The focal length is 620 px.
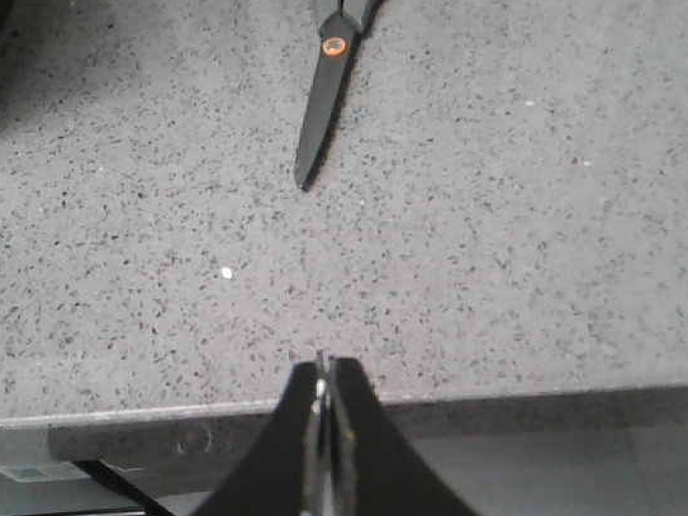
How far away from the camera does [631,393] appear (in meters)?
0.197

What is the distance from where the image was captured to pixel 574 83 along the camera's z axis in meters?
0.270

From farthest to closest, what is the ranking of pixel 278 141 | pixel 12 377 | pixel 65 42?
pixel 65 42 → pixel 278 141 → pixel 12 377

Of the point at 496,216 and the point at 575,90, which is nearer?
the point at 496,216

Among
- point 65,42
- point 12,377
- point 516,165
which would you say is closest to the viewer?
point 12,377

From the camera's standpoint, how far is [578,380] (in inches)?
7.77

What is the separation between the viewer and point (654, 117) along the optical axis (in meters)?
0.254

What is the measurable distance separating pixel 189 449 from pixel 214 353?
0.036m

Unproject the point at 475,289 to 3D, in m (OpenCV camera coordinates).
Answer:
(0.046, 0.011, 0.218)

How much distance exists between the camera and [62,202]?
0.259 metres

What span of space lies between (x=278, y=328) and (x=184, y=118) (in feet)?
0.395

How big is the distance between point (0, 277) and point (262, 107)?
130 mm

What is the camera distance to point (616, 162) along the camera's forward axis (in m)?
0.243

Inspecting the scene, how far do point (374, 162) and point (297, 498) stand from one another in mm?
195

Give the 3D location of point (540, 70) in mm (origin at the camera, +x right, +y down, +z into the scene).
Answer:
(87, -83, 276)

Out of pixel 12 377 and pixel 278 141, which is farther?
pixel 278 141

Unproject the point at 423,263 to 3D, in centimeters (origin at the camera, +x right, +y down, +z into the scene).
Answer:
(2.9, 0.2, 22.6)

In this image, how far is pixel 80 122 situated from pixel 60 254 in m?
0.075

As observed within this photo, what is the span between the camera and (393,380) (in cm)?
20.2

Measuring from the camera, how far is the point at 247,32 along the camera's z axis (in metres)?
0.312

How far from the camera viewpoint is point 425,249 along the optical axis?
0.229 meters

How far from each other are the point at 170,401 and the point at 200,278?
0.047 m
